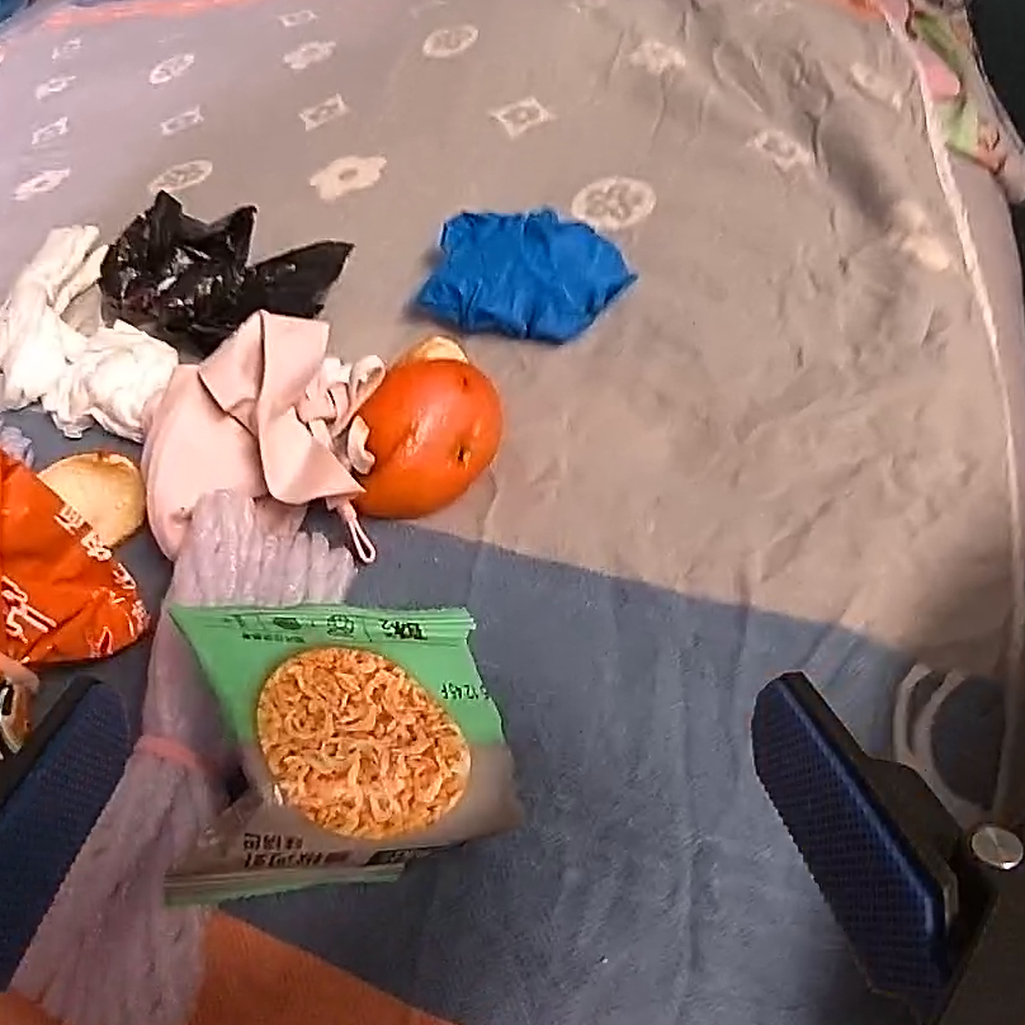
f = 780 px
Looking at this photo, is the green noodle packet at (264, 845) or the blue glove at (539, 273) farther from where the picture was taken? The blue glove.
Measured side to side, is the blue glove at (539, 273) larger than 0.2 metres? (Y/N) N.
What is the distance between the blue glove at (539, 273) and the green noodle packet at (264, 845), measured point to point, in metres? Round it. ~0.23 metres.
